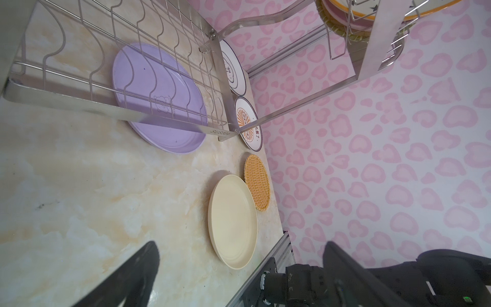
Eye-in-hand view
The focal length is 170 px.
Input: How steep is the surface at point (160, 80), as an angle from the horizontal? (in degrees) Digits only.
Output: 12
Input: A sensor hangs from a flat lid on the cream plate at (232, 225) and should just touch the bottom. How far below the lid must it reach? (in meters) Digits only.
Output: 0.019
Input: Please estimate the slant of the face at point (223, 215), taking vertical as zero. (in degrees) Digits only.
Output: 87
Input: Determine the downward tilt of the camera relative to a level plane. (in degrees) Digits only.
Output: 26
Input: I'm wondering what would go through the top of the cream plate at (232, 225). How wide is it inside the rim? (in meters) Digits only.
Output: 0.183
